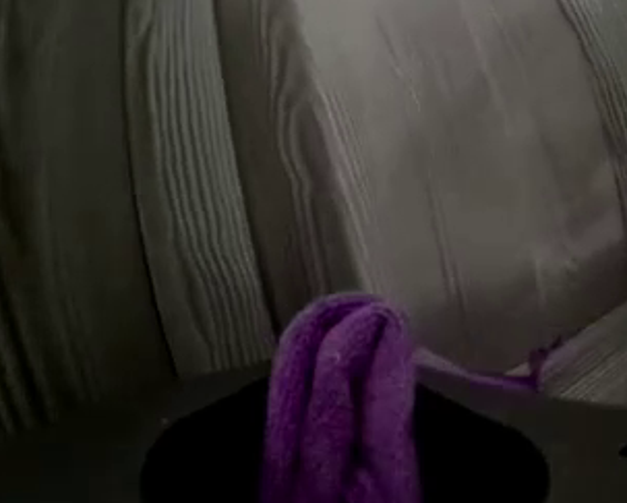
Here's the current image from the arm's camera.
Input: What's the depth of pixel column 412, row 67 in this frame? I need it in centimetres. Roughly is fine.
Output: Maybe 15 centimetres.
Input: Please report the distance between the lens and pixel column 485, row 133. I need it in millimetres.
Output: The depth is 154 millimetres.
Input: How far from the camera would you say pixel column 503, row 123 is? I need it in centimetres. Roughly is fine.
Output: That's 15 centimetres.
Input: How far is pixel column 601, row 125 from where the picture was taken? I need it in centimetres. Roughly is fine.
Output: 16 centimetres.
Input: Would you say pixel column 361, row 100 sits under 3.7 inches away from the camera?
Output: no
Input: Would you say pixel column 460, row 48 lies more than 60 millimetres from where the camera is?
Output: yes
